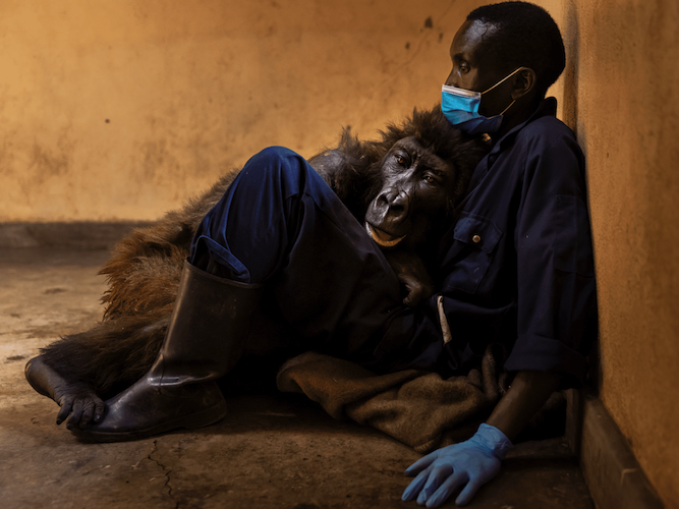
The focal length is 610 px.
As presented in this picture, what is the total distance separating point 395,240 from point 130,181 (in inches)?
129

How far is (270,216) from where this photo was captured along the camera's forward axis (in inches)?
57.9

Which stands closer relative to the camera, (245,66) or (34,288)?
(34,288)

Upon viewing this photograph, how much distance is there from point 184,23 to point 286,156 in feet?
10.6

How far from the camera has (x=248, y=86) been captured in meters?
4.38

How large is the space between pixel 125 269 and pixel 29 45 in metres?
3.02

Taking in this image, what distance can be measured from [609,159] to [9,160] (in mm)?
4387

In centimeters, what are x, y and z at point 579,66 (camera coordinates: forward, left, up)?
(157, -62, 48)

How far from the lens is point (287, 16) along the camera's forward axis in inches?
169

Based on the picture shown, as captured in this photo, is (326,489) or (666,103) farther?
(326,489)

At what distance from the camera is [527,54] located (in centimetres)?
164

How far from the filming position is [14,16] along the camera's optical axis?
14.1ft

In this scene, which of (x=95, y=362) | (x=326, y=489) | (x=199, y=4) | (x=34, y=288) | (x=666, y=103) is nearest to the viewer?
(x=666, y=103)

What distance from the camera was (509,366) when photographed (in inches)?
51.8

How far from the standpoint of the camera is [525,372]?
1314 millimetres

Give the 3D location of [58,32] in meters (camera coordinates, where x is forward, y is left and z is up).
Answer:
(4.32, 1.97, 1.56)

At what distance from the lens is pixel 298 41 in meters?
4.32

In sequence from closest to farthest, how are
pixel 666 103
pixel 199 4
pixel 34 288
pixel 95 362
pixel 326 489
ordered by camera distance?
pixel 666 103 → pixel 326 489 → pixel 95 362 → pixel 34 288 → pixel 199 4

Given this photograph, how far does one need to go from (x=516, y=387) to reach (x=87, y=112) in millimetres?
4010

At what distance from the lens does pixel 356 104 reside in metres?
4.34

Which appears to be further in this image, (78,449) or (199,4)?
(199,4)

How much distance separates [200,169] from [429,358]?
3.24 m

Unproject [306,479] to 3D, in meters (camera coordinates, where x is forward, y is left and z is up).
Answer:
(1.31, 0.07, -0.48)
